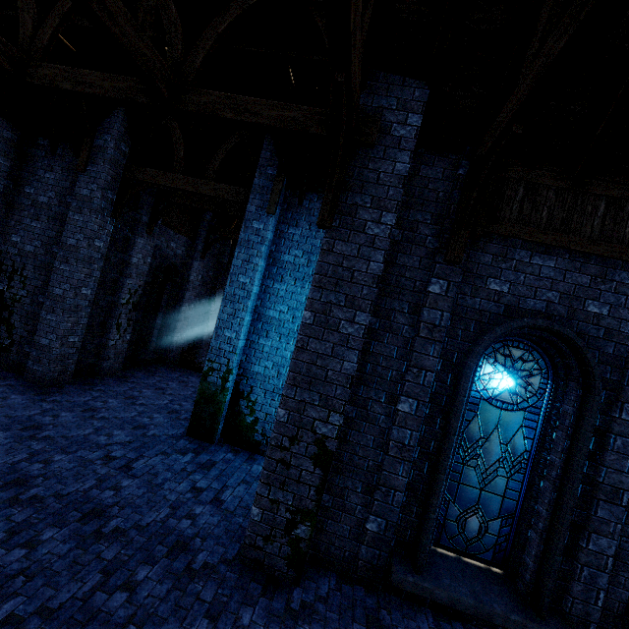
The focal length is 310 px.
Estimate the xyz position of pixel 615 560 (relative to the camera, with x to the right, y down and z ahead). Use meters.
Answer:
(4.37, 3.57, 4.56)

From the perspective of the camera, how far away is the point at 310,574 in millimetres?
4922

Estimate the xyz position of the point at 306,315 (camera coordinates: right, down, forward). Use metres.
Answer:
(-0.13, 0.02, 4.82)

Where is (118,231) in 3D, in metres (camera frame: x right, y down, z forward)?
(-6.49, -2.75, 10.41)

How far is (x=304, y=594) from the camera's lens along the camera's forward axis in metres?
4.55

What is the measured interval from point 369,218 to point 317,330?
1.87 m

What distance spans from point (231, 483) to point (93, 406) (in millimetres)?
4777

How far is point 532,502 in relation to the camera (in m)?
5.00

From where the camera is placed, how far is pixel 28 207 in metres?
9.66

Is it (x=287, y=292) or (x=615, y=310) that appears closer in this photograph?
(x=615, y=310)

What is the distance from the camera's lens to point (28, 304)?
31.2 ft

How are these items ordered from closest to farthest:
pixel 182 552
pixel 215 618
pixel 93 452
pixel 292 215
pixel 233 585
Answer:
pixel 215 618 < pixel 233 585 < pixel 182 552 < pixel 93 452 < pixel 292 215

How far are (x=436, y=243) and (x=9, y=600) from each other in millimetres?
7085

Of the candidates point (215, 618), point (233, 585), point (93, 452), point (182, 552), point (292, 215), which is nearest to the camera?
point (215, 618)

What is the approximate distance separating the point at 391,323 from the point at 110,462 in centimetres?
625

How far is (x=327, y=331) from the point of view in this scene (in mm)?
4766

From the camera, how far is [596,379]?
445cm

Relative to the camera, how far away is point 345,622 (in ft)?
14.0

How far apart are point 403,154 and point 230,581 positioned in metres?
6.68

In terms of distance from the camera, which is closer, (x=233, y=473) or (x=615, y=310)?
(x=615, y=310)

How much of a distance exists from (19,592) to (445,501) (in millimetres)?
5821

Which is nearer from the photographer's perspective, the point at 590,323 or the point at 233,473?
the point at 590,323

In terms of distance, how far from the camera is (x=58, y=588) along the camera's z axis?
3752 millimetres
